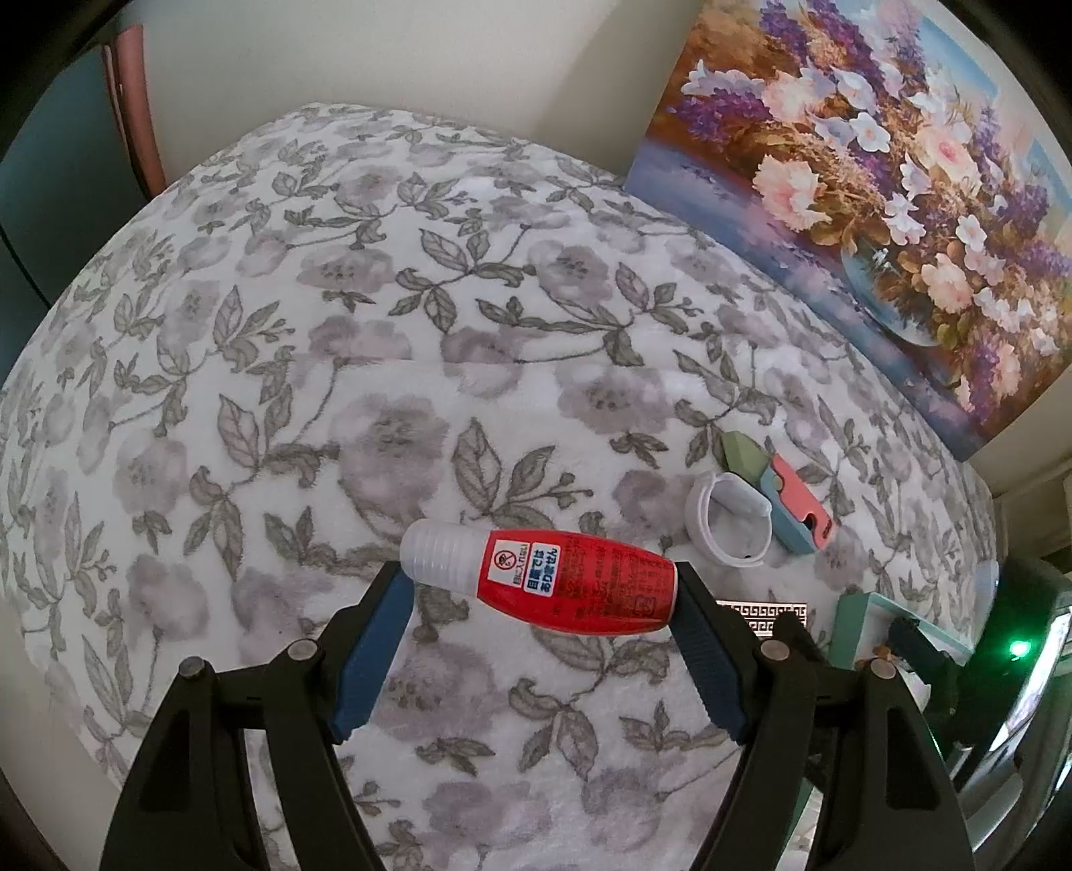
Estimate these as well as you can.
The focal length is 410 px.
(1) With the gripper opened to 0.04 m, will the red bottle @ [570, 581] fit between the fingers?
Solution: Yes
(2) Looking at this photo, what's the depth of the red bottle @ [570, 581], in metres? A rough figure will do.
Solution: It's roughly 0.10 m from the lens.
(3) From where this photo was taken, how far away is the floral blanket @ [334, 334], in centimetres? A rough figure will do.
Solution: I'd estimate 23 cm.
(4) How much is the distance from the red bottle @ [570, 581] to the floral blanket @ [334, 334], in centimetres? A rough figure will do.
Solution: The distance is about 22 cm.
